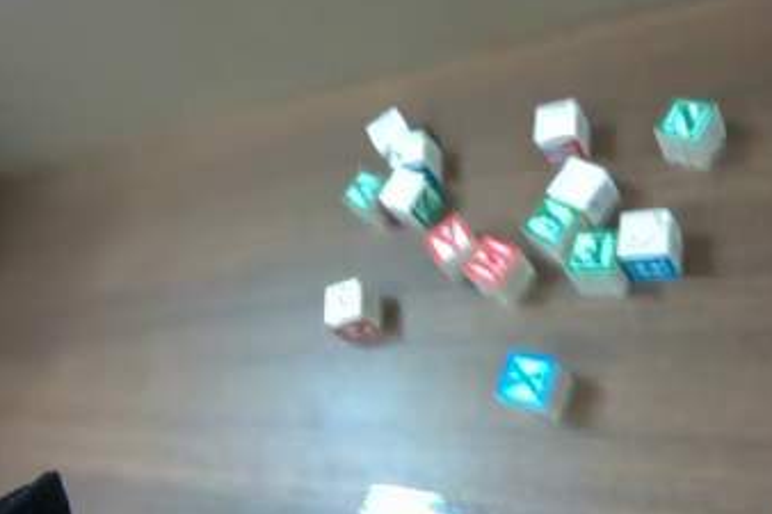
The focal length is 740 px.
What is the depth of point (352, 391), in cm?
52.1
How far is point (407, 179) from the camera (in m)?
0.555
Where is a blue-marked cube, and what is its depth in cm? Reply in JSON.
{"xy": [533, 389], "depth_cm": 41.9}
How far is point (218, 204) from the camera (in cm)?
71.2
